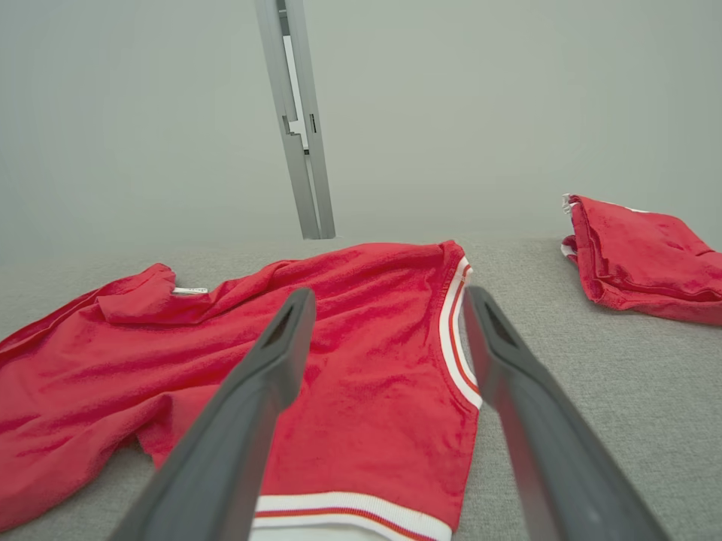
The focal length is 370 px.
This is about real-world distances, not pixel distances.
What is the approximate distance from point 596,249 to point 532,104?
455 mm

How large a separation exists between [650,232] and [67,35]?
1003 millimetres

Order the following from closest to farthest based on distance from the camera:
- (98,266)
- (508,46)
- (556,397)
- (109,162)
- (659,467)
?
(556,397) → (659,467) → (98,266) → (508,46) → (109,162)

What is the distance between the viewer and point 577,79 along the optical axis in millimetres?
638

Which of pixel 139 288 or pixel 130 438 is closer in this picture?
pixel 130 438

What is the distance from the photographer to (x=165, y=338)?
0.323 meters

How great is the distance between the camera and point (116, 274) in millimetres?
466

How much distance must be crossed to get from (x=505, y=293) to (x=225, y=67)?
66.3 centimetres

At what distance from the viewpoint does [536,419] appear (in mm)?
67

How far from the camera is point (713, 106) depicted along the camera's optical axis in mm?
630

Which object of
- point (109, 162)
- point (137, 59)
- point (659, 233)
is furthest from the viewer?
point (109, 162)

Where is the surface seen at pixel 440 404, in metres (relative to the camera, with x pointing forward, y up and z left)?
(0.235, -0.086, -0.051)

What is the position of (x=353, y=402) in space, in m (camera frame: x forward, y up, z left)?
(0.238, -0.085, 0.005)

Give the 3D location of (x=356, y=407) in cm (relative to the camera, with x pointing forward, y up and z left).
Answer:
(23.7, -8.8, 0.3)

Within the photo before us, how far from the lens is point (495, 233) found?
0.787m

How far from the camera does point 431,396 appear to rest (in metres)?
0.242

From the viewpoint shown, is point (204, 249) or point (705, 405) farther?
point (204, 249)

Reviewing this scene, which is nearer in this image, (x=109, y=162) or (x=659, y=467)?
(x=659, y=467)

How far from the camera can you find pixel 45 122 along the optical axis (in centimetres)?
78.0

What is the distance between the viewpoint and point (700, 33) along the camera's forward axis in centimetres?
58.1

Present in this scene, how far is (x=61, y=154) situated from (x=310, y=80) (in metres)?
0.587

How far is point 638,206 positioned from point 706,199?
0.138 meters

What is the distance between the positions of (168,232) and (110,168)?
0.584 feet
